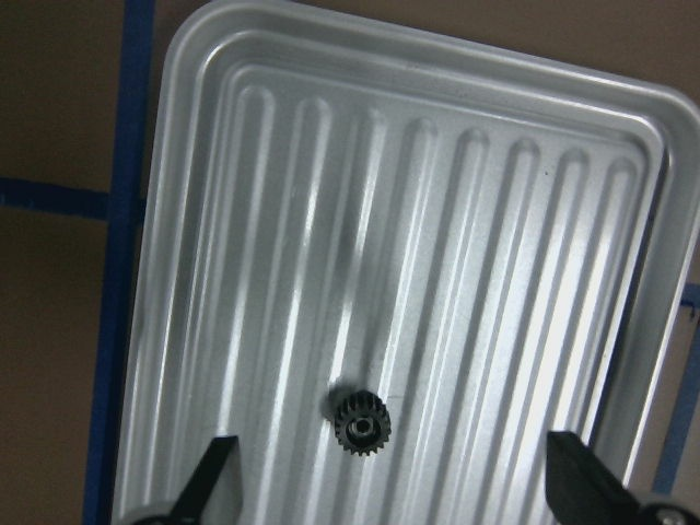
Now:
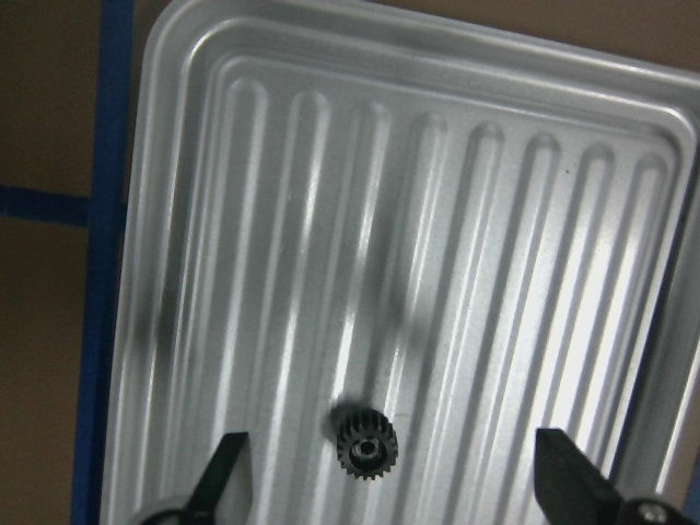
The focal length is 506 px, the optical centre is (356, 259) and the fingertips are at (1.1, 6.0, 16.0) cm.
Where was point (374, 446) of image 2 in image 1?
[369, 424]
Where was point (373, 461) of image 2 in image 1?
[368, 438]
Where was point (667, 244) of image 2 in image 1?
[637, 241]
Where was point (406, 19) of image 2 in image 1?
[401, 33]
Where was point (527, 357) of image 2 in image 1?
[510, 343]
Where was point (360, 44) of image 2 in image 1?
[359, 55]
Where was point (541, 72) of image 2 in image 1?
[524, 83]
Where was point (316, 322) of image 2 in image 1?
[317, 310]
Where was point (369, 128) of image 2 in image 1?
[366, 132]
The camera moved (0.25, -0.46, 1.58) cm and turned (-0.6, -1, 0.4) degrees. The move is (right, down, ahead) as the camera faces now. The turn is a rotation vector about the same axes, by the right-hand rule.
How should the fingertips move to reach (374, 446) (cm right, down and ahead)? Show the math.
Same point in image 1: (369, 424)
Lens distortion: small
Corrected for the turn = (369, 424) rotated by (0.6, 1, -0.4) degrees = (379, 418)
Shift in y = 418 − 446 = -28 px
Pixels from centre = 418 − 259 = 159 px
Depth = (focal length × move down − pixels from centre × move ahead) ÷ shift = (506 × (-0.46) − 159 × 1.58) ÷ (-28) = (-232.76 − 251.22) ÷ (-28) = -483.98 ÷ (-28) = 17.3 cm
Right of the camera = (x − centre x) × depth ÷ focal length = (374 − 356) × 17.3 ÷ 506 = 0.6 cm
Down from the camera = (y − centre y) × depth ÷ focal length = (446 − 259) × 17.3 ÷ 506 = 6.4 cm
From the fingertips = (right, down, depth) − fingertips = (0.6, 6.4, 17.3) − (1.1, 6.0, 16.0) = (-0.5, 0.4, 1.3) cm
Between the fingers? maybe
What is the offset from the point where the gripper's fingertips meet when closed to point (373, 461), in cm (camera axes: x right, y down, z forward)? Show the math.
Same point in image 1: (368, 438)
Lens distortion: small
Corrected for the turn = (368, 438) rotated by (0.6, 1, -0.4) degrees = (378, 432)
Shift in y = 432 − 461 = -29 px
Pixels from centre = 432 − 259 = 173 px
Depth = (focal length × move down − pixels from centre × move ahead) ÷ shift = (506 × (-0.46) − 173 × 1.58) ÷ (-29) = (-232.76 − 273.34) ÷ (-29) = -506.1 ÷ (-29) = 17.5 cm
Right of the camera = (x − centre x) × depth ÷ focal length = (373 − 356) × 17.5 ÷ 506 = 0.6 cm
Down from the camera = (y − centre y) × depth ÷ focal length = (461 − 259) × 17.5 ÷ 506 = 7.0 cm
From the fingertips = (right, down, depth) − fingertips = (0.6, 7.0, 17.5) − (1.1, 6.0, 16.0) = (-0.5, 1.0, 1.5) cm
Between the fingers? maybe
